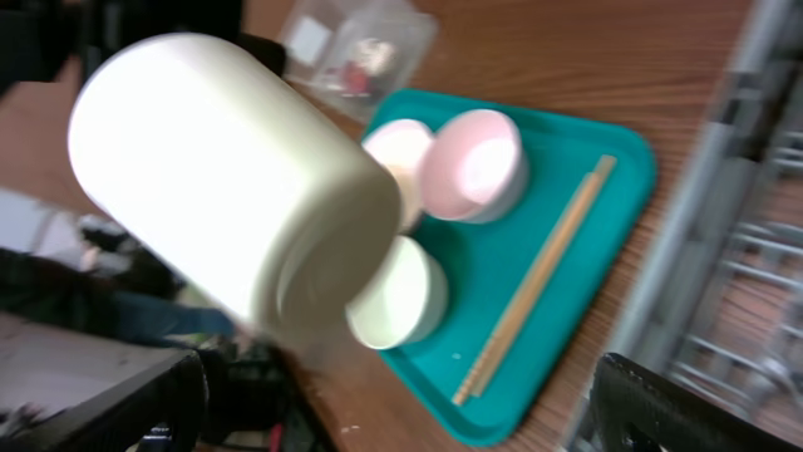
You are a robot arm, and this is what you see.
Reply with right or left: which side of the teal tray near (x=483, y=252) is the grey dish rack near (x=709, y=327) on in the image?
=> right
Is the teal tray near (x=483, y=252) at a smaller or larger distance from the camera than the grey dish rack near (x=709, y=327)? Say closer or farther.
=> farther
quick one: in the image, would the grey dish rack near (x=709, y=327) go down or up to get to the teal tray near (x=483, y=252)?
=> up
